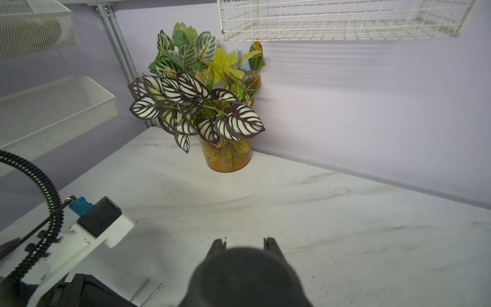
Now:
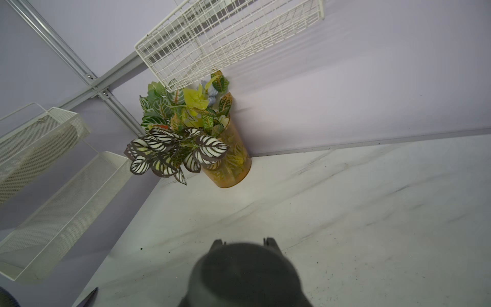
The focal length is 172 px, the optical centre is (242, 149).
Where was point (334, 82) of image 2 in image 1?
[368, 109]
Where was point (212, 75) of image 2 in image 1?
[251, 48]
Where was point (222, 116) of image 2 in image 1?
[247, 96]
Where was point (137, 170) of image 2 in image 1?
[141, 113]
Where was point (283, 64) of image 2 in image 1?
[330, 71]
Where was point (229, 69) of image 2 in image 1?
[271, 50]
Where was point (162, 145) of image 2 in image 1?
[179, 97]
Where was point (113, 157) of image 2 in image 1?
[93, 87]
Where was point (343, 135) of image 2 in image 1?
[349, 162]
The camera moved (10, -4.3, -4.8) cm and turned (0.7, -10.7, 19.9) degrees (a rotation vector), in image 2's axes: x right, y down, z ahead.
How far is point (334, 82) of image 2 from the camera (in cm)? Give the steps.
In image 1: (368, 109)
Lens distortion: small
Corrected for the turn = (368, 109) rotated by (-0.7, 10.7, -19.9) degrees = (398, 52)
Disparity in x = 398 - 334 = 64 px
Pixels from centre = 398 - 242 = 156 px
Depth = (focal length * move right - pixels from centre * move ahead) / disparity = (172 * 10 - 156 * (-4.8)) / 64 = (1720 - (-748.8)) / 64 = 2468.8 / 64 = 38.6 cm
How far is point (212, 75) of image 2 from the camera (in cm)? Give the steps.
In image 1: (251, 48)
Lens distortion: small, but non-square pixels can throw off triangulation
Depth by eye ≈ 45.5 cm
